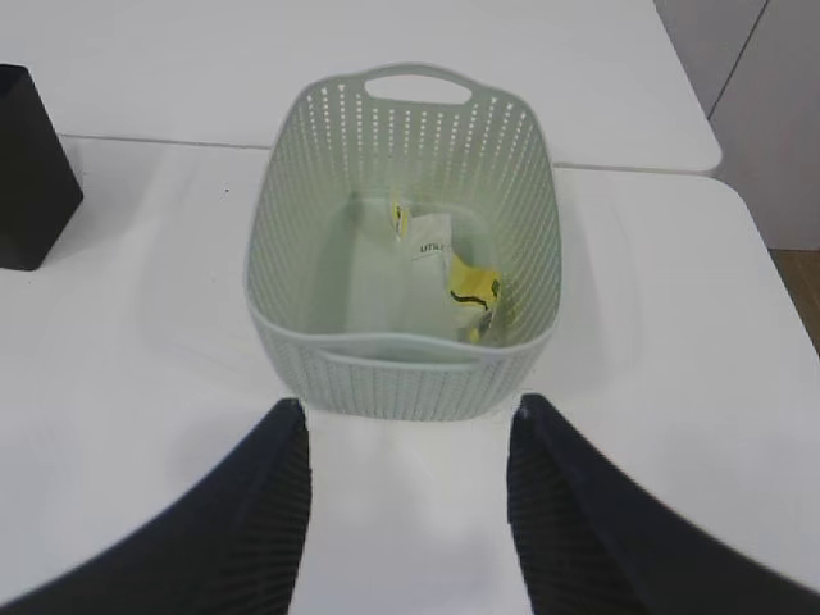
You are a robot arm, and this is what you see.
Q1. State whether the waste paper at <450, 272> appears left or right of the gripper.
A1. right

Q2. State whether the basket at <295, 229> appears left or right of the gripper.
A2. left

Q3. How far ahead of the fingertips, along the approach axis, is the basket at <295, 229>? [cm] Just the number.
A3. 25.3

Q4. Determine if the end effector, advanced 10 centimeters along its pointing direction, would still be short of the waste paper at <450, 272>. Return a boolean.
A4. True

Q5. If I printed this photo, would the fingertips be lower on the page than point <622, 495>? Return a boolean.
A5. False

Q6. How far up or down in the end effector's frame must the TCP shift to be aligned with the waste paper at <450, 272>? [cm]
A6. down by 8.2

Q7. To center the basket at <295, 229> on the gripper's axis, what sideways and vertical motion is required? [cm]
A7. left by 6.1 and down by 5.1

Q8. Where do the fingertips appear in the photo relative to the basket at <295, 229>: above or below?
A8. Below

